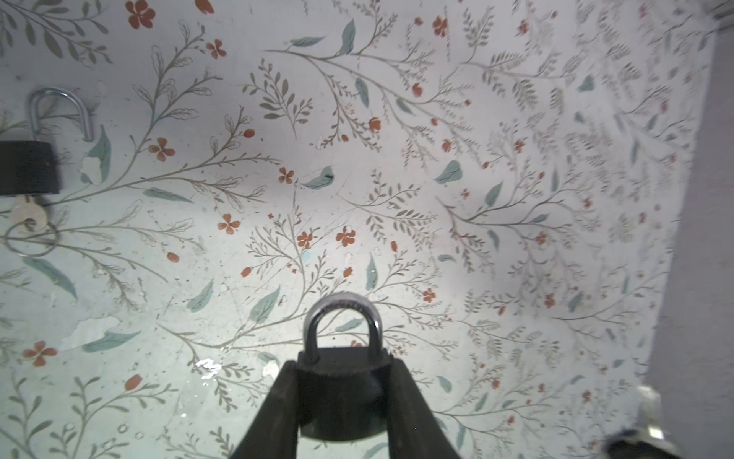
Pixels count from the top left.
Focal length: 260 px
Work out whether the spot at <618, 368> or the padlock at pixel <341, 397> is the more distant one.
The spot at <618, 368>, it's more distant.
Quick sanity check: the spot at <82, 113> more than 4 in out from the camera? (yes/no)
yes
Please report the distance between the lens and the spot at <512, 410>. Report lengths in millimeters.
It's 306 mm away.
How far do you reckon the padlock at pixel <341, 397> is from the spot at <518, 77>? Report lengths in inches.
About 13.2 in apart.
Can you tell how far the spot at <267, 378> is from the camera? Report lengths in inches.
8.2 in or so.
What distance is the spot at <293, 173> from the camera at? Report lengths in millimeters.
It's 203 mm away.
